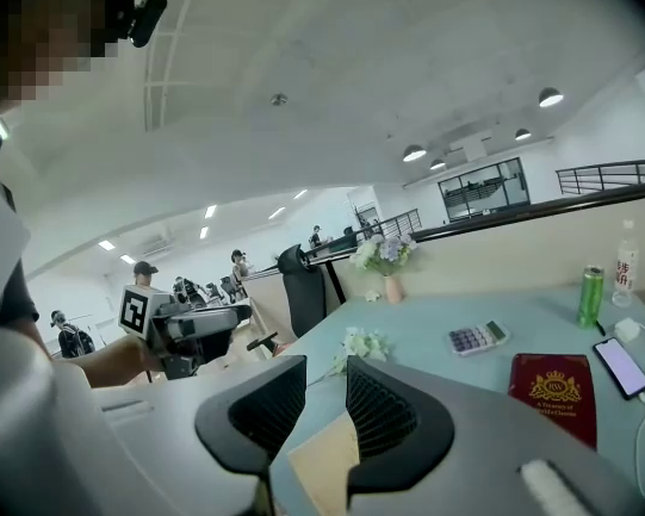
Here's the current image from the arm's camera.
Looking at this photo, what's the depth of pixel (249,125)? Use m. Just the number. 2.401
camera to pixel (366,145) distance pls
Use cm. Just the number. 434.6
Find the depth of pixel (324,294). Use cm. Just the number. 92.1
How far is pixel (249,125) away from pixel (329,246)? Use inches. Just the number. 99.6
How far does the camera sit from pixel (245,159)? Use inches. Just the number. 94.4
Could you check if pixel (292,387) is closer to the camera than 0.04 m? no
